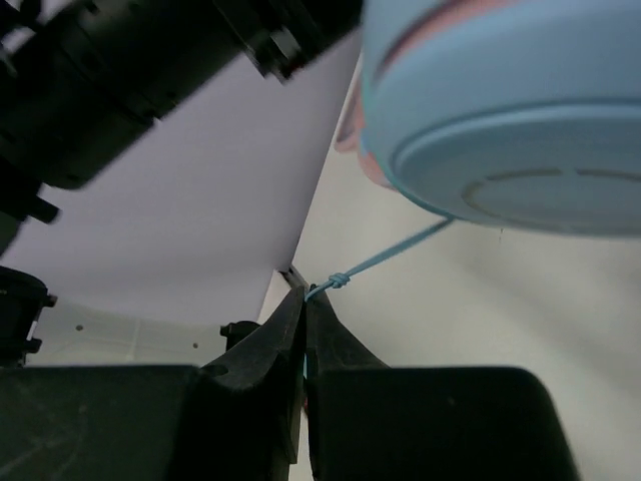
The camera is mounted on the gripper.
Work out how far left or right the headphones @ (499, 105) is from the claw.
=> right 1.2 in
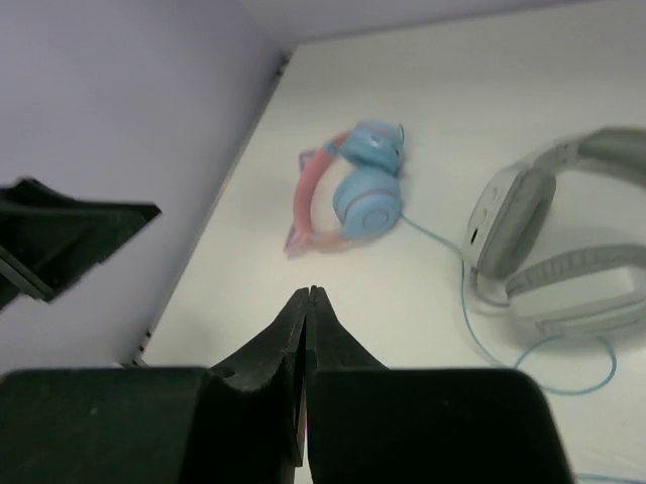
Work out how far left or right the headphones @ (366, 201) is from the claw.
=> right 2.2 in
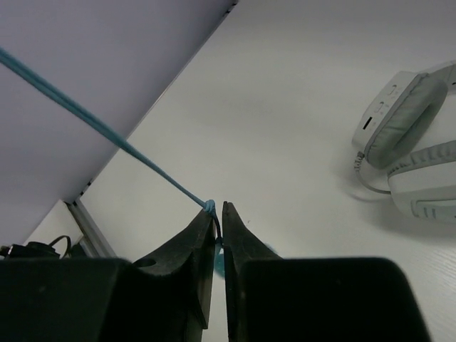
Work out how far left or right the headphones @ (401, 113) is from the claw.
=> right 6.9 in
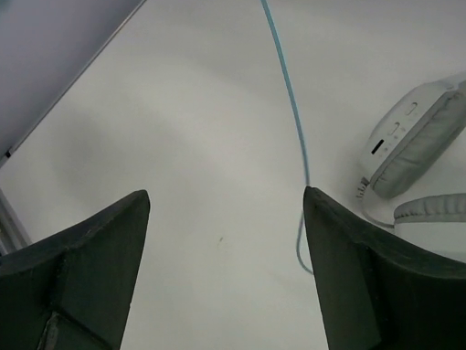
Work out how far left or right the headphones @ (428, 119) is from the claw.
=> right 6.1 in
